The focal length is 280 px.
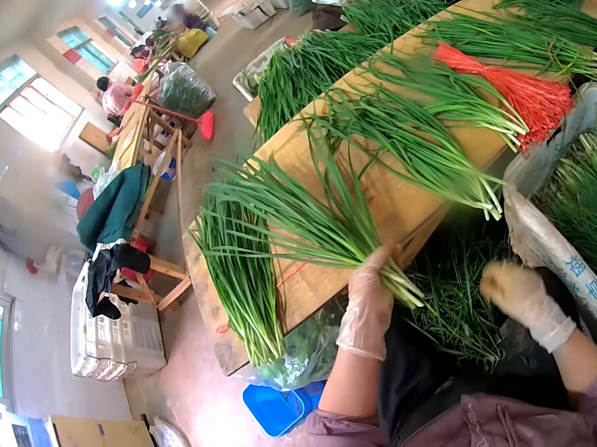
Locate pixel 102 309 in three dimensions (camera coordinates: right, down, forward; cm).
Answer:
(-103.4, 43.5, 115.8)

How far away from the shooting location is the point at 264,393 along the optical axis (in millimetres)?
1013

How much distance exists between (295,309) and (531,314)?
396 mm

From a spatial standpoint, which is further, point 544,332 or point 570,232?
point 570,232

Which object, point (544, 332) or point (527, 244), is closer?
point (544, 332)

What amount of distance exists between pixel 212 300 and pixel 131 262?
0.687 meters

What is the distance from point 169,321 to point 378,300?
5.622 feet

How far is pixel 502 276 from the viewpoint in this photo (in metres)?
0.324

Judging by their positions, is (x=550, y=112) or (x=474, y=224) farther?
(x=474, y=224)

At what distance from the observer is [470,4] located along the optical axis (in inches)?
22.31

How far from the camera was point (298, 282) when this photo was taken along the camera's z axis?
521mm

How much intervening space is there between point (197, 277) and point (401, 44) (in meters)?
0.823

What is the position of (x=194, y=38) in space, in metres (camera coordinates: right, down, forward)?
(-1.816, -2.944, 3.653)

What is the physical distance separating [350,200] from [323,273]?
0.137 meters

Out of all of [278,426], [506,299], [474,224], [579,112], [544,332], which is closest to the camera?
[544,332]

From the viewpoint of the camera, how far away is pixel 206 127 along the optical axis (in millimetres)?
2089

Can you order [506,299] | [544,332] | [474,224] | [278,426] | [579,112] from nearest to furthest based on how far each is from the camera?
[544,332] → [506,299] → [579,112] → [474,224] → [278,426]

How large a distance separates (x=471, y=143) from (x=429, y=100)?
0.138 meters

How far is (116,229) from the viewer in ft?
3.898

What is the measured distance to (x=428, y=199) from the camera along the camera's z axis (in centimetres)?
44.2

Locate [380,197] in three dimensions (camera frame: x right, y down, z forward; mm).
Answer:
(147, -48, 495)

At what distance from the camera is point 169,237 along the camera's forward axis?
184.1cm

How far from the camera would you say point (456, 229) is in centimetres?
73.2
